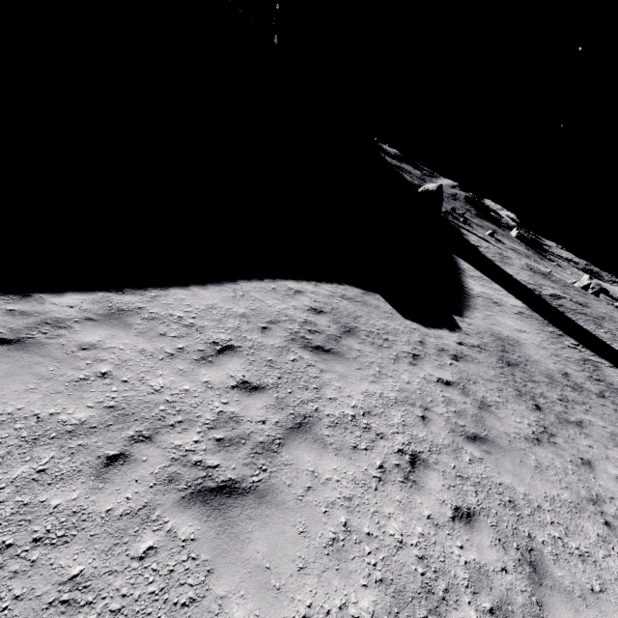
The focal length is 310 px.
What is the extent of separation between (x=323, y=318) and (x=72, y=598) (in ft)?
23.6

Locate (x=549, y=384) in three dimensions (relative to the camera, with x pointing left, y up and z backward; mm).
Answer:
(-9618, -3026, -12336)

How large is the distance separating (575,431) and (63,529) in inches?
500

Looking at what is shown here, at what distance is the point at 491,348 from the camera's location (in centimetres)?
1313

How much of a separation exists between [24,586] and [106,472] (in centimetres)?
106

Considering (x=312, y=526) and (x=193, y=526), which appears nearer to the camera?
(x=193, y=526)

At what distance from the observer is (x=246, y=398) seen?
5.37 meters

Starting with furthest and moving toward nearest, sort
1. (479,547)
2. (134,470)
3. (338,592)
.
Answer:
(479,547), (134,470), (338,592)

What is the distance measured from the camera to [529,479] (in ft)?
21.5

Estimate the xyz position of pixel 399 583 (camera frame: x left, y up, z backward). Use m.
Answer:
(-1.10, -3.34, -3.75)

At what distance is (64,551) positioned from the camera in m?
2.94

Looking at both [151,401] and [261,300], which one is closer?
[151,401]

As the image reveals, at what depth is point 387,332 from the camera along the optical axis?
10047mm

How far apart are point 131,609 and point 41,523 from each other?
1.23 m

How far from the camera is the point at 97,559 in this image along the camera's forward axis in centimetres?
298

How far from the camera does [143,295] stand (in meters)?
6.77

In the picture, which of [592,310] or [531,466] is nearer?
[531,466]

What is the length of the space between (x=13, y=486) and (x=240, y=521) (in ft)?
7.94

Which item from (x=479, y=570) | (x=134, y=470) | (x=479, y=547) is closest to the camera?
(x=134, y=470)

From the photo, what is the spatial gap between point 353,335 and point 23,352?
7.01m

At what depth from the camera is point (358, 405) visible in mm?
6375

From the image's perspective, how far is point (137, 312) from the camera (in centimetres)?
623

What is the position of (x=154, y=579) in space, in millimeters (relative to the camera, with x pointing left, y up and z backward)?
(1505, -2630, -3000)
